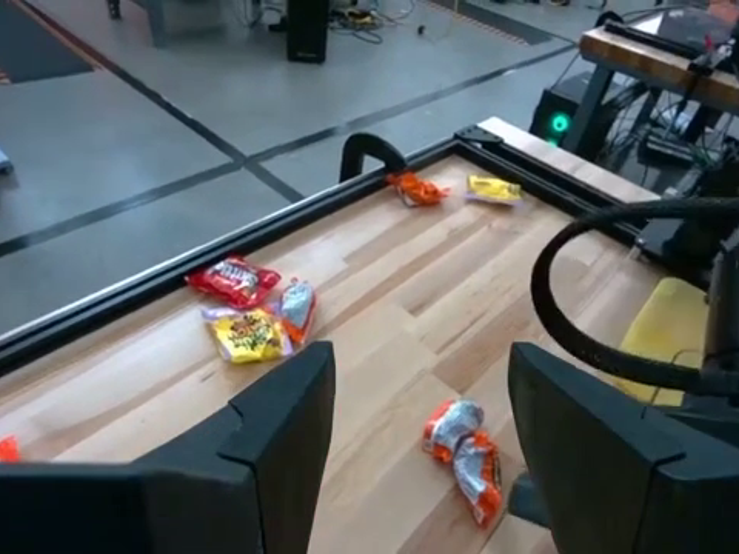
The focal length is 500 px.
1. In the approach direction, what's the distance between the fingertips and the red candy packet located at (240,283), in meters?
Along where the gripper points, the separation between its tips and the red candy packet located at (240,283) is 0.37 m.
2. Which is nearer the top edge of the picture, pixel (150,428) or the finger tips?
The finger tips are nearer the top of the picture than pixel (150,428).
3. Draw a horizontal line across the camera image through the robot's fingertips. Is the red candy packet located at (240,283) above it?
Yes.
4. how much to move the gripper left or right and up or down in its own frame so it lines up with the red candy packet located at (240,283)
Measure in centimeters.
The in-plane displacement from the gripper axis to the red candy packet located at (240,283) amounts to 15 cm left and 12 cm down.
